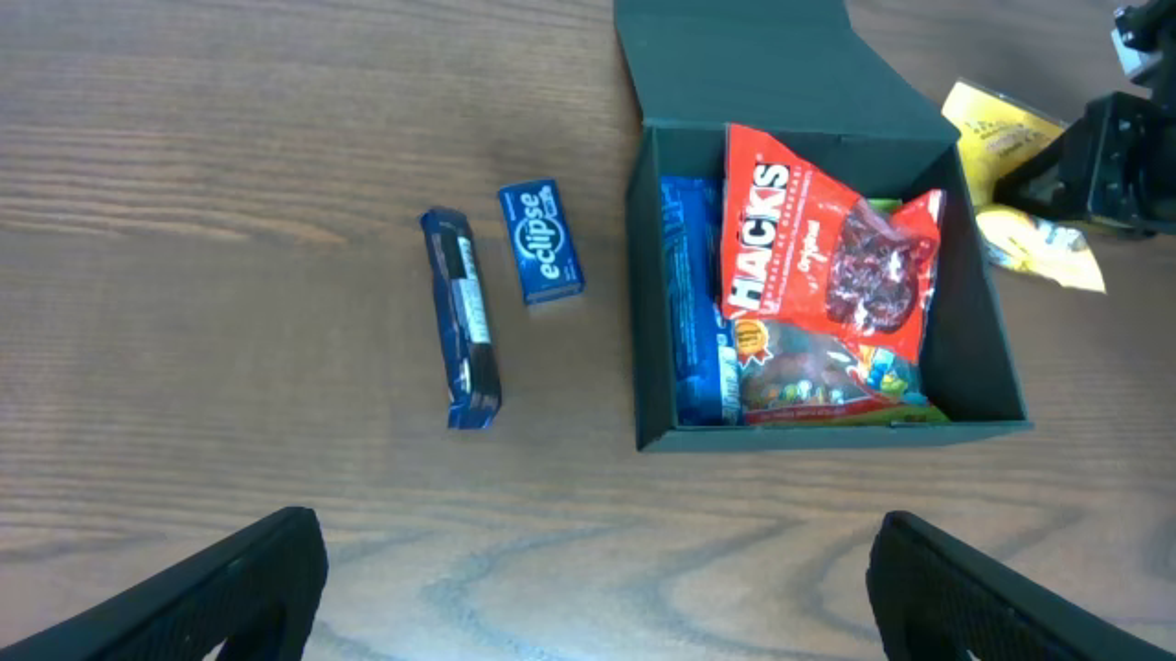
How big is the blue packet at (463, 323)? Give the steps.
Actual size ≈ 13.8 cm
Edge pixels: (448, 210), (477, 426)
Apparent size = √((477 - 448)² + (426 - 210)²) = 218 px
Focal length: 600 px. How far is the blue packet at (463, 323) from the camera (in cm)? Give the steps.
Depth = focal length × actual size / apparent size = 600 × 13.8 / 218 = 38.0 cm
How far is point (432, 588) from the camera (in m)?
0.33
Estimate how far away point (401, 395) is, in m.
0.36
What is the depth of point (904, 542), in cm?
8.6
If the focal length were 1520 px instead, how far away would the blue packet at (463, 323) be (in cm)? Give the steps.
Depth = focal length × actual size / apparent size = 1520 × 13.8 / 218 = 96.2 cm
